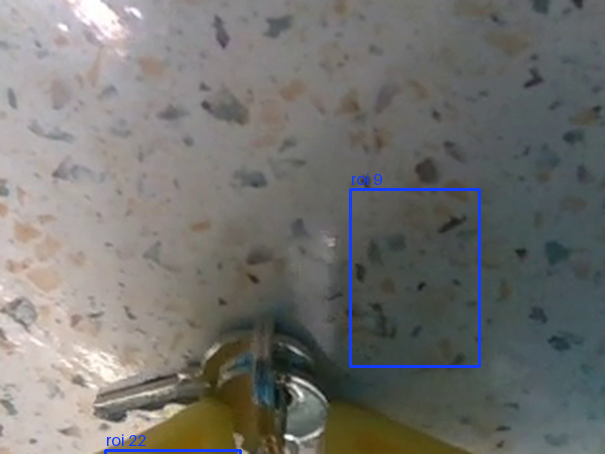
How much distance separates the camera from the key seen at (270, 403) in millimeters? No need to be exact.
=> 88
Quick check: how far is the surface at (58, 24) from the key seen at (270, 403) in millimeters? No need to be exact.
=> 48
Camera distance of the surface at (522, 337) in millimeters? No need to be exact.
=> 86
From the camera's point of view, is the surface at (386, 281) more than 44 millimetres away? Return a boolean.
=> True
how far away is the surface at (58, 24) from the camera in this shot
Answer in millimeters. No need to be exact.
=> 68
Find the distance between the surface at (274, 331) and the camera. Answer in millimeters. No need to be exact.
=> 88
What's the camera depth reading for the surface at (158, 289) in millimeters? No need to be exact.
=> 86
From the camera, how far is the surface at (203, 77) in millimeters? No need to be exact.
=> 70
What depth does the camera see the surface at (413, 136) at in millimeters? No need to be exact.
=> 72
